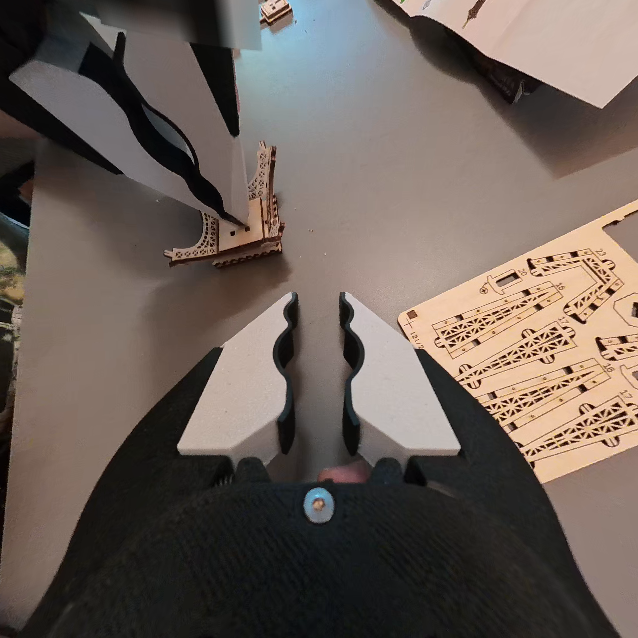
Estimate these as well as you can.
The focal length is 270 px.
Compute the depth of the wooden parts sheet near <538, 379> in camera coordinates.
[A] 3.8 centimeters [B] 12.3 centimeters [C] 6.8 centimeters

[B] 12.3 centimeters

Compute the depth of the model near <241, 238> in camera coordinates.
[A] 10.6 centimeters [B] 17.3 centimeters

[B] 17.3 centimeters

Compute the depth of the paper instruction sheet near <552, 45> in camera coordinates.
[A] 6.5 centimeters [B] 14.0 centimeters

[B] 14.0 centimeters

Compute the depth of the spot at <246, 629> in camera coordinates.
[A] 2.0 centimeters [B] 1.1 centimeters [C] 6.8 centimeters [D] 3.7 centimeters

[D] 3.7 centimeters

Compute the depth of the spot at <222, 423> in camera coordinates.
[A] 29.3 centimeters [B] 14.2 centimeters [C] 60.7 centimeters [D] 6.8 centimeters

[D] 6.8 centimeters

Compute the depth of the spot at <118, 76> in camera coordinates.
[A] 15.4 centimeters [B] 6.6 centimeters [C] 10.1 centimeters

[C] 10.1 centimeters

In terms of distance from the camera, does the spot at <157, 324> exceed the spot at <480, 558>?
[A] No [B] Yes

[B] Yes

As seen in the photo, which lies farther from the camera: the spot at <621, 259> or the spot at <36, 395>?
[A] the spot at <621, 259> [B] the spot at <36, 395>

[B] the spot at <36, 395>

